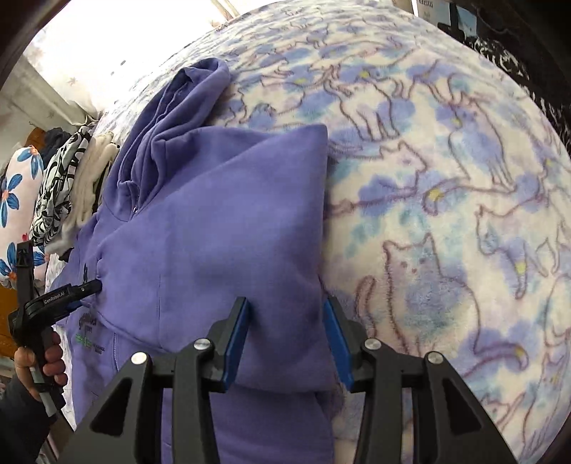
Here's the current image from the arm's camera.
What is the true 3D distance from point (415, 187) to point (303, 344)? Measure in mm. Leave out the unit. 136
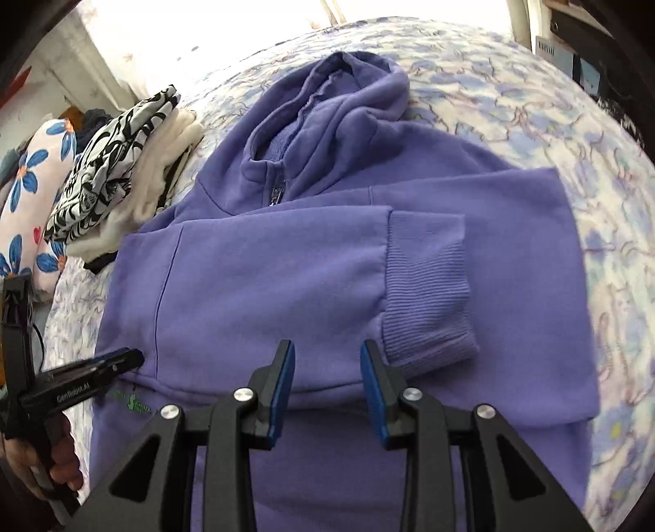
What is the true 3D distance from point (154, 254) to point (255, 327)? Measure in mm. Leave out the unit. 171
